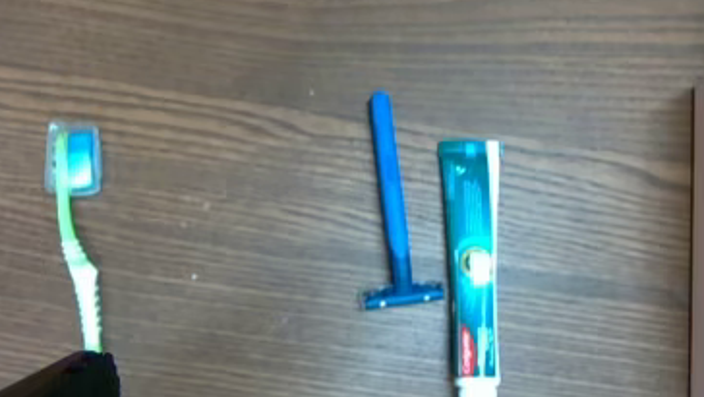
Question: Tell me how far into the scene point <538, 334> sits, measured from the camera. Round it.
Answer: 32cm.

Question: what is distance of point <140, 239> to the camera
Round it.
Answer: 32cm.

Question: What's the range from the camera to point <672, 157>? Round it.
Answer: 34cm.

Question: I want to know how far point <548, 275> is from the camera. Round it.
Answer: 33cm.

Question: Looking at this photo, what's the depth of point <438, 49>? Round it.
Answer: 35cm.

